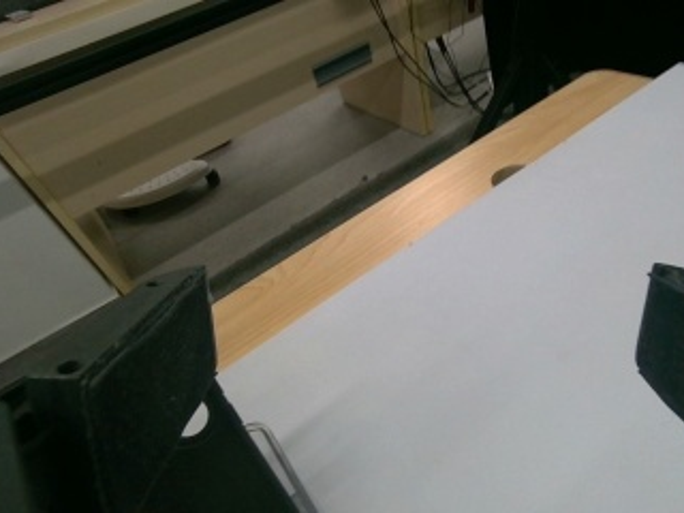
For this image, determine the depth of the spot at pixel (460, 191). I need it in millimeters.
460
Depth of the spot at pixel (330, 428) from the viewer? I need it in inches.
11.5
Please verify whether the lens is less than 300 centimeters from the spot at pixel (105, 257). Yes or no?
yes
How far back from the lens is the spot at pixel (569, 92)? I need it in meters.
0.541
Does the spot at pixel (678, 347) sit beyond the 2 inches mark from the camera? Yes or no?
yes
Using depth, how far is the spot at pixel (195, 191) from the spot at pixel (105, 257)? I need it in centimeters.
55.5
